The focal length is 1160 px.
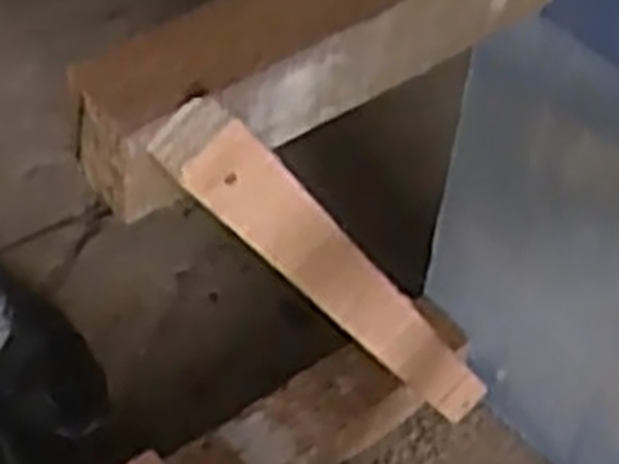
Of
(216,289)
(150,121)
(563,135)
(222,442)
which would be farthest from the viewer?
(216,289)

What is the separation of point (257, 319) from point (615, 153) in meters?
0.268

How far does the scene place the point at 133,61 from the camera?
36.0 cm

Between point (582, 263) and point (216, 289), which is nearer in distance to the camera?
point (582, 263)

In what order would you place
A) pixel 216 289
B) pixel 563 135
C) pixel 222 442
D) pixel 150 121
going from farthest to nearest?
pixel 216 289, pixel 222 442, pixel 563 135, pixel 150 121

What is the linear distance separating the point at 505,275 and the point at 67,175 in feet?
0.996

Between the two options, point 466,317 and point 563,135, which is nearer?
point 563,135

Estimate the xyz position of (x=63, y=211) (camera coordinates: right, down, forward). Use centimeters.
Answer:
(-15.4, -1.3, 72.8)

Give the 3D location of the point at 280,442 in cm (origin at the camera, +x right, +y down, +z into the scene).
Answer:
(-1.4, 10.4, 56.7)

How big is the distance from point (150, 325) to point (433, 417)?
0.565 ft

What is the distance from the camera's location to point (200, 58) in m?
0.366

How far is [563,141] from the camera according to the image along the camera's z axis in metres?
0.500

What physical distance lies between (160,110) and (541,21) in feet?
0.636

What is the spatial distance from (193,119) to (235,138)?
0.014m

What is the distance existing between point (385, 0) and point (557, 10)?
106 millimetres

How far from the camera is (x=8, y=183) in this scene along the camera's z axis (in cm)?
74.2

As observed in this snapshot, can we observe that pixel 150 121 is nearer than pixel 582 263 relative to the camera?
Yes

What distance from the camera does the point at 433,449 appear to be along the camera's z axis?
0.620 metres

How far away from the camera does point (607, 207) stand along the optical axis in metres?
0.499

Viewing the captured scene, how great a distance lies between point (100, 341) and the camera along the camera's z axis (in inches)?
25.81

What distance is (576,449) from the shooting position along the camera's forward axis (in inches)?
23.35

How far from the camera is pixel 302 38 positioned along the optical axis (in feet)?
1.265

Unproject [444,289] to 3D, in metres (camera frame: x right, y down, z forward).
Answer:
(0.072, 0.031, 0.621)
